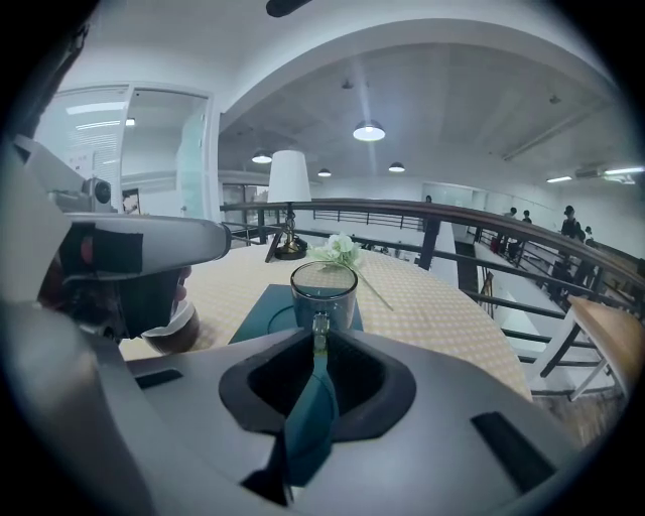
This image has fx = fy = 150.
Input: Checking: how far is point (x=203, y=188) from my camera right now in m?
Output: About 1.41 m.
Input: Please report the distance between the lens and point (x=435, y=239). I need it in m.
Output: About 0.65 m.
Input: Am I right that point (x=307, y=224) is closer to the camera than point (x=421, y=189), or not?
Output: No.
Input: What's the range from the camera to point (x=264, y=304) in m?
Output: About 0.21 m.
